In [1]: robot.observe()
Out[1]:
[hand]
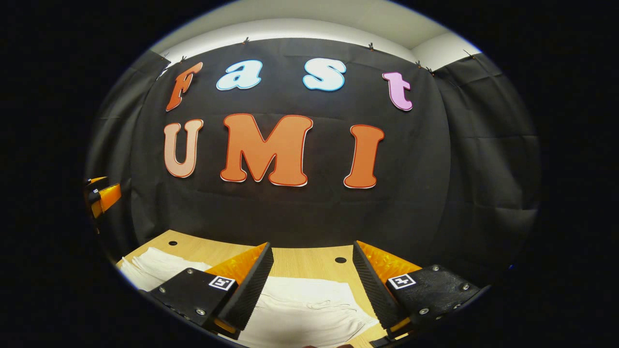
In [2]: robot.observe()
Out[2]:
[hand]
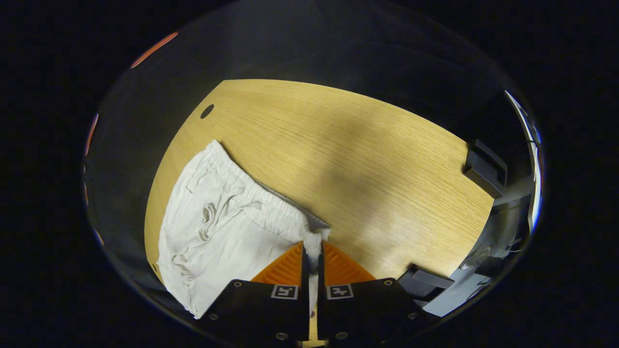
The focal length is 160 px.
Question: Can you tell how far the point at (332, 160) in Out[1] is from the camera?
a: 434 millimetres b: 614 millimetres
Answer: b

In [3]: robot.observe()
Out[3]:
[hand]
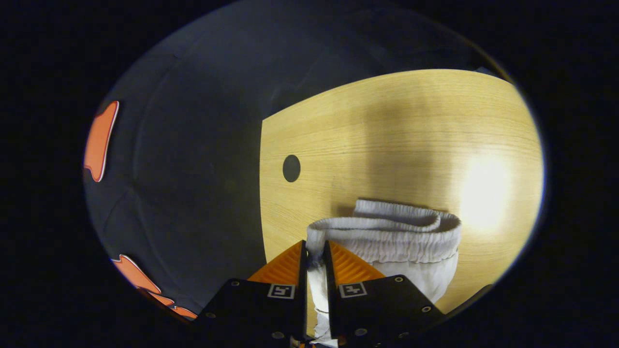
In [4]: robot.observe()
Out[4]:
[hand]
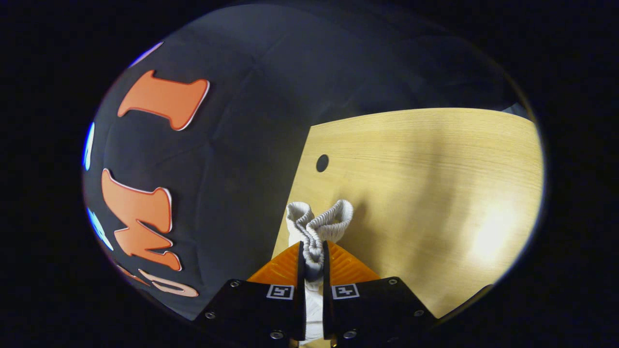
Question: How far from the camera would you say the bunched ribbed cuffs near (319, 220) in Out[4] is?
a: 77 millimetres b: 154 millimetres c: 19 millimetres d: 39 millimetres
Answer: b

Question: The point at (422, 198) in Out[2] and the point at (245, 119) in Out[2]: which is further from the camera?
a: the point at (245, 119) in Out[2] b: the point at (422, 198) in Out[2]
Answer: a

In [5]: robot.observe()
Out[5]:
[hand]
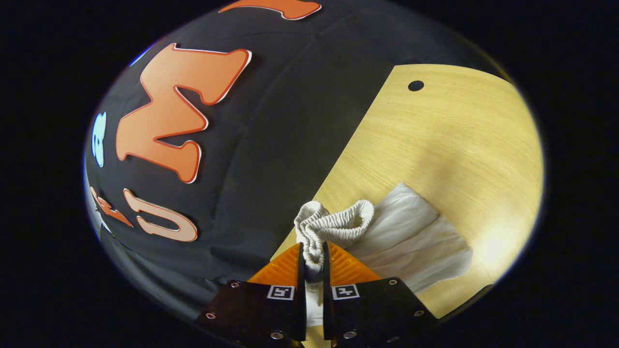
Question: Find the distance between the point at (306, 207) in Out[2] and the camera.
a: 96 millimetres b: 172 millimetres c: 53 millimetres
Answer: b

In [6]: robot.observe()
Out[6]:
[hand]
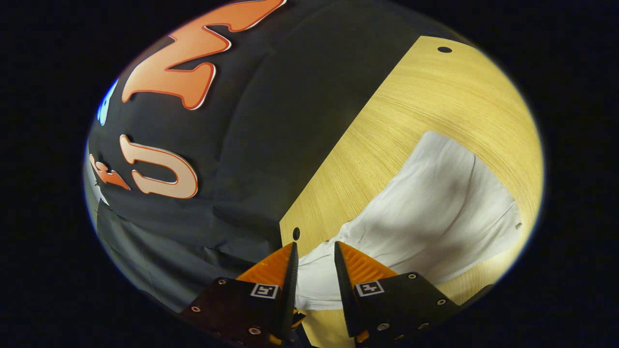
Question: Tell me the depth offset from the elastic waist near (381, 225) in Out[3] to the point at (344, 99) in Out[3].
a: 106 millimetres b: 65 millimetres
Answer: b

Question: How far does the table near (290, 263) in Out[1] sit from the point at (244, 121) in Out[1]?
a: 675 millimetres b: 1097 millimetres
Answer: a

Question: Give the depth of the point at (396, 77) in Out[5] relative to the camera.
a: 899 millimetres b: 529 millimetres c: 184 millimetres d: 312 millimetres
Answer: d

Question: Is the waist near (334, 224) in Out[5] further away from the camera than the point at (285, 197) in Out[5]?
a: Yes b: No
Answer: b

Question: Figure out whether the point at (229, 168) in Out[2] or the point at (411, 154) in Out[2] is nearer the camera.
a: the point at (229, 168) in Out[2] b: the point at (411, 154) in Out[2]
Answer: b

